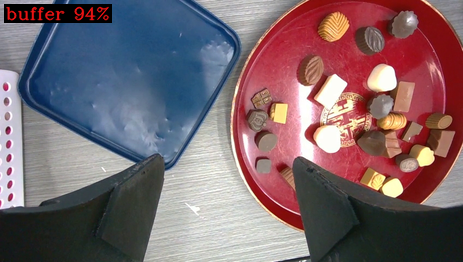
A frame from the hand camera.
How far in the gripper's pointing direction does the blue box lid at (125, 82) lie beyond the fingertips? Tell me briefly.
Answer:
13.2 cm along the approach axis.
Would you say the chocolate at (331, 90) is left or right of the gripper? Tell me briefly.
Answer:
I'm going with right.
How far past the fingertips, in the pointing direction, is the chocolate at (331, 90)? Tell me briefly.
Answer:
13.1 cm.
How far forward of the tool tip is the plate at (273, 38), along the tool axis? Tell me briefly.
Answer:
About 17.5 cm.
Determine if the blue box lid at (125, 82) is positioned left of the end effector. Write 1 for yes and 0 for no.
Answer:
1
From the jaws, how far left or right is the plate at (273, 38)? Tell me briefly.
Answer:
Roughly 5.1 cm to the right for the plate at (273, 38).
